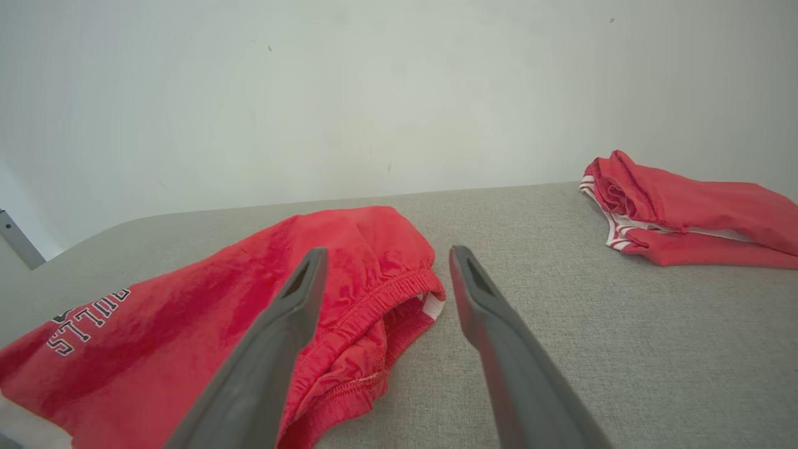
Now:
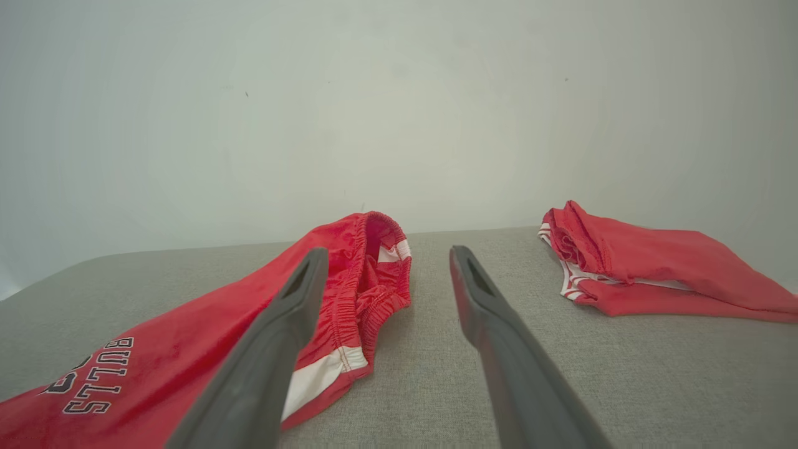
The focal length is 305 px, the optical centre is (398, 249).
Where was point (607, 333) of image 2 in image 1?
[658, 283]
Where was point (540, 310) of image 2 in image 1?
[584, 260]
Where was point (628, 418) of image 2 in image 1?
[682, 364]
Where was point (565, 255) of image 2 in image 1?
[611, 206]
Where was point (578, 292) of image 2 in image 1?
[626, 241]
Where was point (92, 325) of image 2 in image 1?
[134, 276]
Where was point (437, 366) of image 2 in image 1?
hidden
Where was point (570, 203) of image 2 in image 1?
[616, 153]
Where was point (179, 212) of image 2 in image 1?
[209, 175]
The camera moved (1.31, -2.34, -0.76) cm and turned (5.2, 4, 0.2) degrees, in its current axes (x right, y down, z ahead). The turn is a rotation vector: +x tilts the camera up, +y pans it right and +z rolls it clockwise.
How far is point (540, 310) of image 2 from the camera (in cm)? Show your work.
Match in image 1: (584, 260)
Lens distortion: small
Without the rotation = (584, 260) rotated by (-5.2, -4, -0.2) degrees = (557, 286)
Disparity in y = 286 - 310 = -24 px
Pixels from centre = 286 - 249 = 37 px
Depth = (focal length × move down - pixels from centre × move ahead) / disparity = (305 × (-2.34) - 37 × (-0.76)) / (-24) = (-713.7 - (-28.12)) / (-24) = -685.58 / (-24) = 28.6 cm
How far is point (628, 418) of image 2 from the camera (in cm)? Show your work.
Match in image 1: (682, 364)
Lens distortion: too large to triangulate
Estimated depth ≈ 19.3 cm
